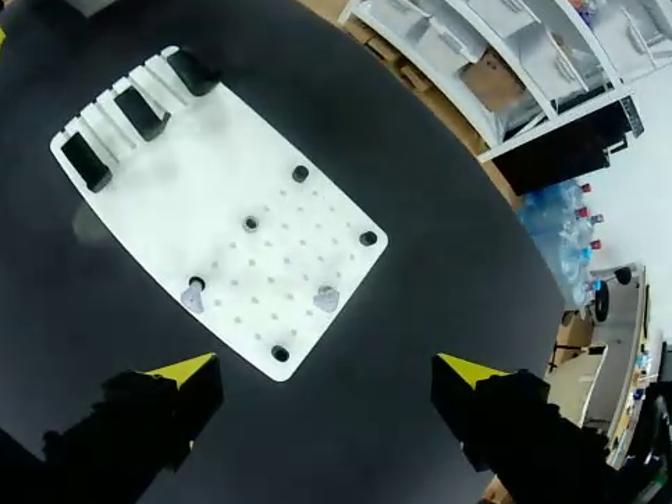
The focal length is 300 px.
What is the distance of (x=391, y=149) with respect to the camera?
0.955ft

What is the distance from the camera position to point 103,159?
17.7 cm

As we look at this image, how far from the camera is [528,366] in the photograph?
1.126 ft

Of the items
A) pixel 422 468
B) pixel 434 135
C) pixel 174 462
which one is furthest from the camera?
pixel 434 135

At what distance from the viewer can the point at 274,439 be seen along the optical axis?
8.09 inches

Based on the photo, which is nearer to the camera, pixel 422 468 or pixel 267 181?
pixel 267 181

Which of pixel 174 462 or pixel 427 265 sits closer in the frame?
pixel 174 462

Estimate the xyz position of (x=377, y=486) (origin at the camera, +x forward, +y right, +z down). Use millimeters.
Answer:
(232, 43, 243)

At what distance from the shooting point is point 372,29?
1.294 metres

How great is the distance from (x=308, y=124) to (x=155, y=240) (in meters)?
0.170

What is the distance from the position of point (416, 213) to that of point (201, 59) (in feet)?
0.899

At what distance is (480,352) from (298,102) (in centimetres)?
33.9

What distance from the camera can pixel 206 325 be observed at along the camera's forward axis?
198 millimetres

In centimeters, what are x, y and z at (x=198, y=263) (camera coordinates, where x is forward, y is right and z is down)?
(20.1, -10.2, 0.8)

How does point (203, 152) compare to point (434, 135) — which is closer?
point (203, 152)

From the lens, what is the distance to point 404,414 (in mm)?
254

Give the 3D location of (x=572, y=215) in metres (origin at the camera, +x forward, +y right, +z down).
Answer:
(1.197, 1.269, -0.205)

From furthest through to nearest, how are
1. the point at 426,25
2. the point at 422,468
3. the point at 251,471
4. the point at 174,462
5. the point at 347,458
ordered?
the point at 426,25 > the point at 422,468 > the point at 347,458 > the point at 251,471 > the point at 174,462

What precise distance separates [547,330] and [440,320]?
0.854 ft

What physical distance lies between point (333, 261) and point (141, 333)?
0.545ft

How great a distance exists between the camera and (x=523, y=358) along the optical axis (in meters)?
0.340

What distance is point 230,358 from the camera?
20.4 centimetres

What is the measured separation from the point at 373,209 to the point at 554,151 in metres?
1.550
